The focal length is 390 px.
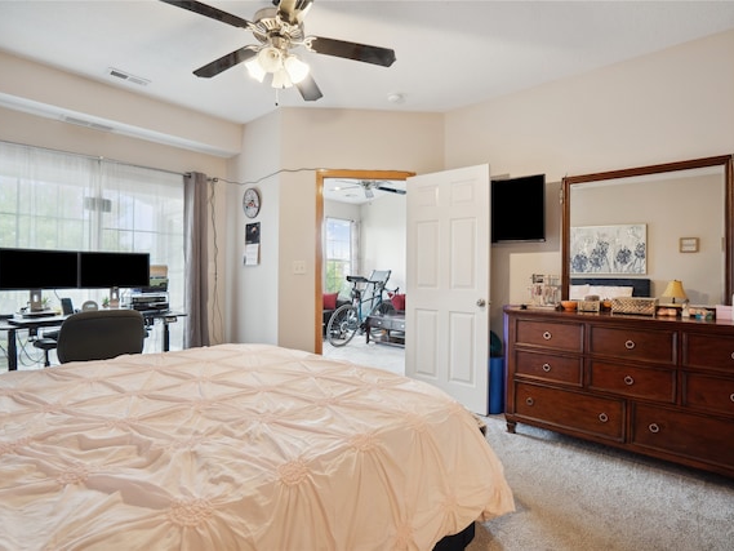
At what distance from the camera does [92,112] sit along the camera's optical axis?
3366mm

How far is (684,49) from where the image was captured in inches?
102

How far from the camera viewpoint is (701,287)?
2474mm

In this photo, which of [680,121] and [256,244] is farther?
[256,244]

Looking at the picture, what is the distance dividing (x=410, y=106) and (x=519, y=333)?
2298mm

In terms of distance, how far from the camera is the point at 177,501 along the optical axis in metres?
0.82

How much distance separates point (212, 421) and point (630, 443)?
239 centimetres

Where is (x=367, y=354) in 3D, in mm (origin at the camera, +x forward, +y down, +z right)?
(5635, 1129, 4)

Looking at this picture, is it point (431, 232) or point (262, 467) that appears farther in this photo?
point (431, 232)

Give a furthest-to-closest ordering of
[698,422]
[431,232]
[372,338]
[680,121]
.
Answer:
1. [372,338]
2. [431,232]
3. [680,121]
4. [698,422]

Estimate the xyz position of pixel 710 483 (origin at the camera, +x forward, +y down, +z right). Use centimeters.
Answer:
(211, 114, 189)

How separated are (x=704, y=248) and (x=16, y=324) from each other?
15.5ft

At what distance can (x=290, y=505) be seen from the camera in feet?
2.92

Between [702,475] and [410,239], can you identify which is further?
[410,239]

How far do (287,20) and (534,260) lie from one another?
2505mm

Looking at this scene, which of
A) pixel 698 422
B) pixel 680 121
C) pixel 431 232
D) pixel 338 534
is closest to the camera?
pixel 338 534

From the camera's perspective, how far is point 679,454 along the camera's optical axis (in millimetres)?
2152

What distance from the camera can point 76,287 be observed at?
339 centimetres

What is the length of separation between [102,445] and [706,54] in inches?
150

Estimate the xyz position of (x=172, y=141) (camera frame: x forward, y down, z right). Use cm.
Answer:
(403, -136, -197)

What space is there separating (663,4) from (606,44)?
1.34 feet

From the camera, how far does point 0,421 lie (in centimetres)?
123

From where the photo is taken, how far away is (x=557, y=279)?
3.03 meters
